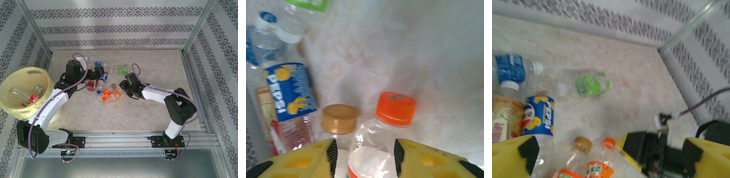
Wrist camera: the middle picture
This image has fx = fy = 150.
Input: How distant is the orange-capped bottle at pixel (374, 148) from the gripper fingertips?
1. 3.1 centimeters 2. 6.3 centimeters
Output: 2
